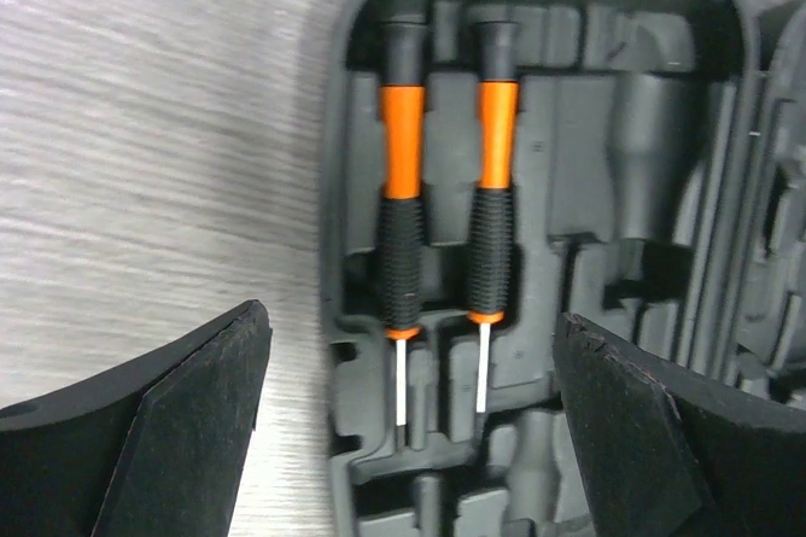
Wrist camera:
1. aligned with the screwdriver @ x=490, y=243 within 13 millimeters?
nope
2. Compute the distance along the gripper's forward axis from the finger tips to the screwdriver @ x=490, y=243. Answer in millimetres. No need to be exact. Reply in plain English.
Around 28 millimeters to go.
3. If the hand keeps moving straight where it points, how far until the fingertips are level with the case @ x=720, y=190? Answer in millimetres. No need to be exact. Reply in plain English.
63 millimeters ahead.
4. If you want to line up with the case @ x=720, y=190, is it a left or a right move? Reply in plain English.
Looks like right.
